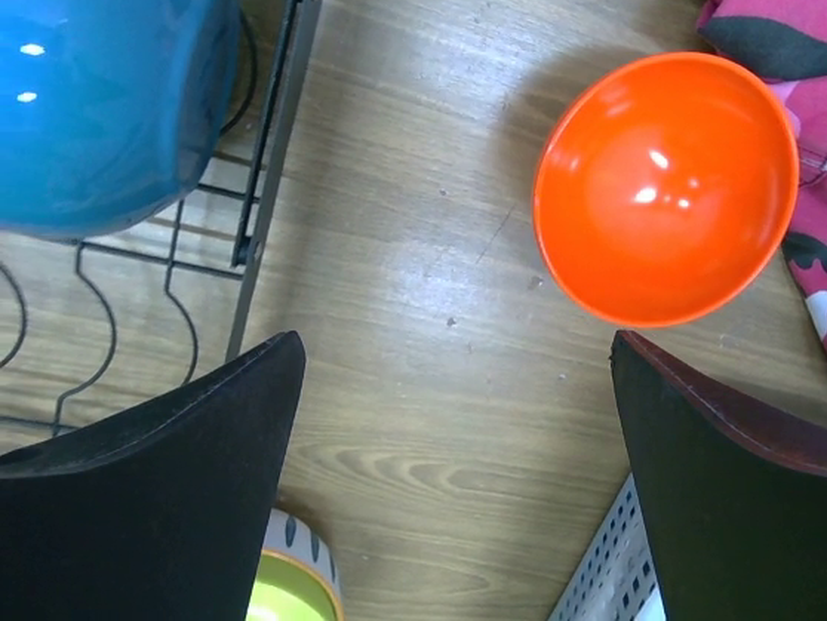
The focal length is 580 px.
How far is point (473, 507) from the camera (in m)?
0.343
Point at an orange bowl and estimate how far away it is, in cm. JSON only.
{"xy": [667, 183], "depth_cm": 25.9}
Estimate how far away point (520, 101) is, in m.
0.267
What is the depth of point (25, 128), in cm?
13.7
